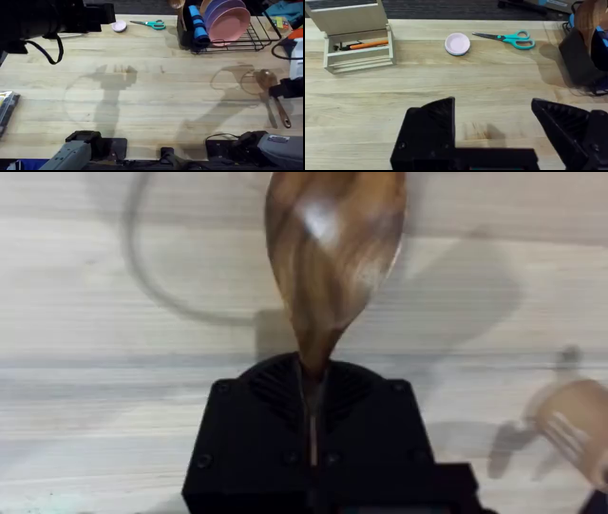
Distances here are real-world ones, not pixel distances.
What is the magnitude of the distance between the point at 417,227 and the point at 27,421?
273 millimetres

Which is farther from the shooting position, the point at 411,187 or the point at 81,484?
the point at 81,484

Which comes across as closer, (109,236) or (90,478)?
(109,236)

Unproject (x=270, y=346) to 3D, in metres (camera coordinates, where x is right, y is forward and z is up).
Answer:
(-0.024, 0.221, -0.005)

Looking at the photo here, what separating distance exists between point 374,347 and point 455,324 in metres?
0.056

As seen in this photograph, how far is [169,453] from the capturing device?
253 millimetres

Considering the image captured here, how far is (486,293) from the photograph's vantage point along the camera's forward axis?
22.3 cm

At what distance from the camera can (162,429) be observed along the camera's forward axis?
0.242 metres

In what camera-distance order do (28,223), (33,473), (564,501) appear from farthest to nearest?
(564,501)
(33,473)
(28,223)

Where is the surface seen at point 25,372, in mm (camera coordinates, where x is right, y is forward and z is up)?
(-170, 209, -20)

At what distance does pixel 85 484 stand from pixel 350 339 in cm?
22.2

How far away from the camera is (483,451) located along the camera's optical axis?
297mm

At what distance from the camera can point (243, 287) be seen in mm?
201

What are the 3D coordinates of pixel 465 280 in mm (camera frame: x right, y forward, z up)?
(98, 216, 36)

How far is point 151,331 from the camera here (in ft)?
0.678

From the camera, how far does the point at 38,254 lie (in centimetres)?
17.9

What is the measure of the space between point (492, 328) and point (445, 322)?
3.6 centimetres

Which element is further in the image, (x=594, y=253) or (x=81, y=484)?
(x=81, y=484)

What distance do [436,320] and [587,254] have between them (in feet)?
0.330

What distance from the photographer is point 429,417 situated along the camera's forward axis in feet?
0.886

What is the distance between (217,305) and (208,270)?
2.1 cm

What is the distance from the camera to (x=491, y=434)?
0.288 m

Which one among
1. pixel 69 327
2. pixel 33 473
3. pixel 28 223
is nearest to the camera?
pixel 28 223
